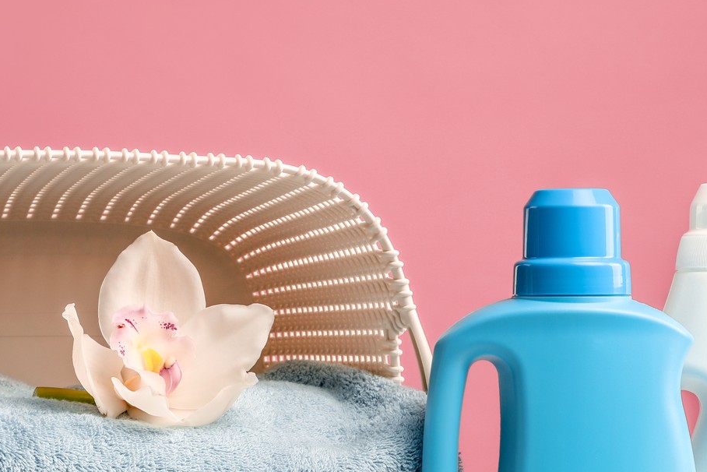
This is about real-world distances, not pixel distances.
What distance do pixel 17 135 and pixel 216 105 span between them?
0.56 ft

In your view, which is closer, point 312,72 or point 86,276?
point 86,276

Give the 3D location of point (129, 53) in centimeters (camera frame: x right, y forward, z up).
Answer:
(-19, 101, 15)

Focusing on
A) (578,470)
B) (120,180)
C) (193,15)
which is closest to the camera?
(578,470)

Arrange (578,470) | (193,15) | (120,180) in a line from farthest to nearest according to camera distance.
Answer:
(193,15) > (120,180) > (578,470)

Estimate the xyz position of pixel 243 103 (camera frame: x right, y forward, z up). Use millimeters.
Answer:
(-95, 1032, 113)

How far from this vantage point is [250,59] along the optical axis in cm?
103

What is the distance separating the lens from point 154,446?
0.57 metres

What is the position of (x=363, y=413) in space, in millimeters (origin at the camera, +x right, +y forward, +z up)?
(5, 664, -99)

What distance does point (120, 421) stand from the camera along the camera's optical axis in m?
0.59

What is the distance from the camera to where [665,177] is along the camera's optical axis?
1091 mm

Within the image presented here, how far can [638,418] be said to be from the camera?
0.59 m

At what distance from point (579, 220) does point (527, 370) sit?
0.08 metres

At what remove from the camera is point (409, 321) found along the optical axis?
701 mm

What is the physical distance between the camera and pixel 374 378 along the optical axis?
70cm

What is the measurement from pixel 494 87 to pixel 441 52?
0.06 metres

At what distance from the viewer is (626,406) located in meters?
0.59

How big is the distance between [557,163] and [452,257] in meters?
0.12

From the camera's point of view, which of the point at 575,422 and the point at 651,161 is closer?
the point at 575,422

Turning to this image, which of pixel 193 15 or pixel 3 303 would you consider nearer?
pixel 3 303

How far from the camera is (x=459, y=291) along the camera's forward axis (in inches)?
42.5

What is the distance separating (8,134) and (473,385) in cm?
45

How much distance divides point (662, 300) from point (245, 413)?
0.56m
